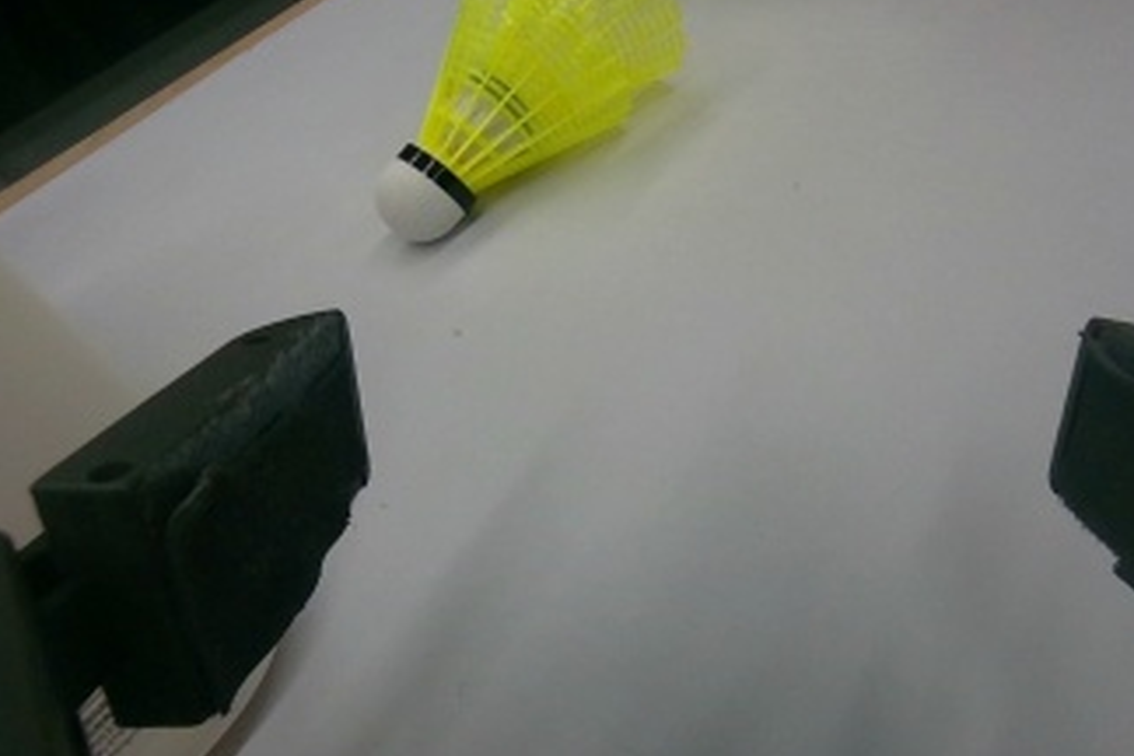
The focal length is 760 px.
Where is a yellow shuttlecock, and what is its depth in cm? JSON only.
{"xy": [568, 36], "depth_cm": 23.1}
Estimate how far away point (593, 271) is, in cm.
21.0
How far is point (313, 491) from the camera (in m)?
0.085
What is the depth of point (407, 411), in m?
0.190
